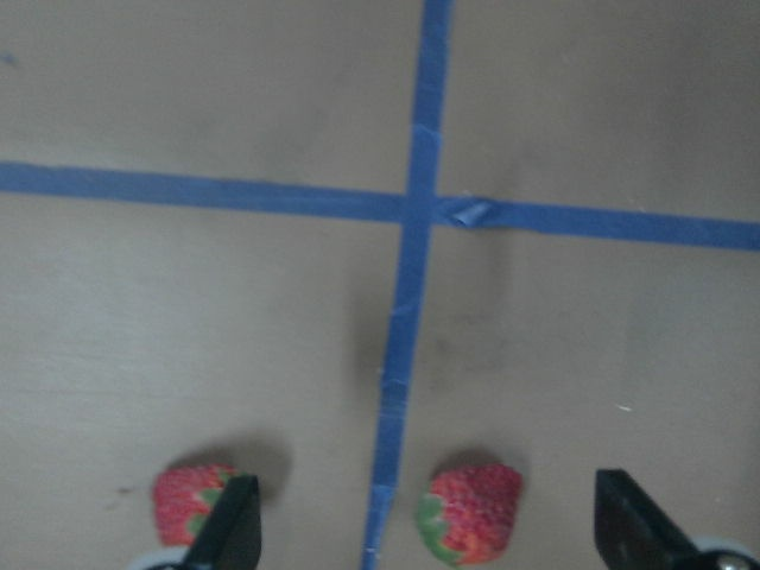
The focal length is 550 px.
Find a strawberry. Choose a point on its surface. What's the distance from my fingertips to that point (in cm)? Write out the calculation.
Where the fingertips would meet: at (423, 485), depth: about 16.0 cm
Strawberry: at (468, 507), depth: about 17.7 cm
Forward = object depth - fingertip depth = 17.7 - 16.0 = 1.7 cm
Right of the fingertips: about 1.6 cm
Down from the fingertips: about 1.3 cm
Distance = sqrt(forward^2 + right^2 + down^2) = sqrt(1.7^2 + 1.6^2 + 1.3^2) = 2.7 cm
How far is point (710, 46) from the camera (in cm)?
18.1
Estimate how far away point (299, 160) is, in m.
0.181
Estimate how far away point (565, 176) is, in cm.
18.6
